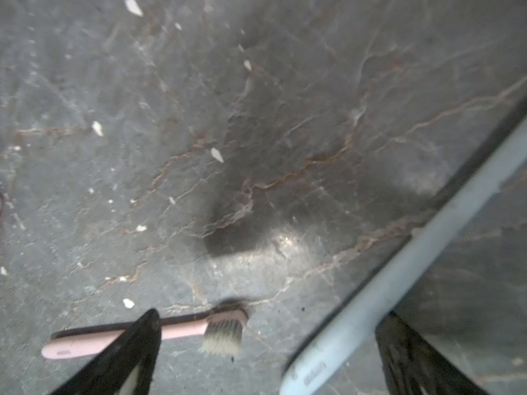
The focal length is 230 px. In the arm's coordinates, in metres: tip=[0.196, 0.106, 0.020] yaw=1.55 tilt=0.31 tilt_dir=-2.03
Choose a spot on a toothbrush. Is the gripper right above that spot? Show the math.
Toothbrush: at (331, 358)
Spot straight below the gripper: (283, 295)
Gap right in the picture: about 0.023 m
Gap up in the picture: about -0.024 m
Picture right, in the arm's axes = (cos(yaw), sin(yaw)) = (cos(1.55), sin(1.55)) = (0.021, 1.000)
Picture up, in the arm's axes = (-sin(yaw), cos(yaw)) = (-1.000, 0.021)
Move = gap right * picture right + gap up * picture up = 0.023 * (0.021, 1.000) + (-0.024) * (-1.000, 0.021) = (0.024, 0.022) m
Goal = tip + move = (0.196, 0.106) + (0.024, 0.022) = (0.220, 0.128) m
Distance to move = sqrt(0.024^2 + 0.022^2) = 0.033 m
Lined up (within 0.02 m)? 0.033 >= 0.02, so no
